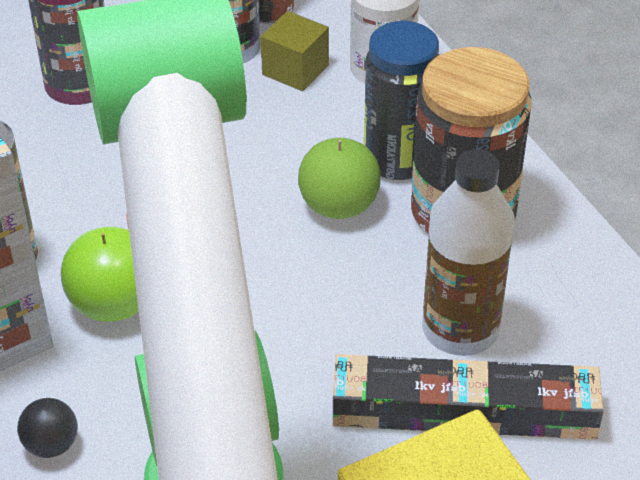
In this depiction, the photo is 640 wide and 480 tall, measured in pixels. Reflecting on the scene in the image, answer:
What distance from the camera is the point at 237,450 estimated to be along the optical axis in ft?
2.215

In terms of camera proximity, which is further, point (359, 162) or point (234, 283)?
point (359, 162)

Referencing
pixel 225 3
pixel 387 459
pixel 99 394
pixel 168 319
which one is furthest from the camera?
pixel 99 394

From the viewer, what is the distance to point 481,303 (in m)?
1.064

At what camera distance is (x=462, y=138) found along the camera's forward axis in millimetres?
1096

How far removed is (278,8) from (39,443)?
0.536 m

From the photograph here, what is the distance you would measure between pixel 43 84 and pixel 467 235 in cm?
49.5

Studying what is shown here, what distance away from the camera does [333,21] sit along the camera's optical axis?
139.2 centimetres

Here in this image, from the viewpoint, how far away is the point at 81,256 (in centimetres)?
109.0

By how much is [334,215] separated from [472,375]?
204mm

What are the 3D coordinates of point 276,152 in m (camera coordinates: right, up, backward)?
(-0.038, 0.077, -1.264)

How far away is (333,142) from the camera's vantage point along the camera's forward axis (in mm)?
1181

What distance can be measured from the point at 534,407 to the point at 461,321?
8.9cm

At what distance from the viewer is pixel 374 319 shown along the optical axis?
44.53 inches

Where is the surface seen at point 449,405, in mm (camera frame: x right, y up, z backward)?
(93, -118, -1032)

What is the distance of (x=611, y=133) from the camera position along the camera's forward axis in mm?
2381

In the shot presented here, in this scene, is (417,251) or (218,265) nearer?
(218,265)

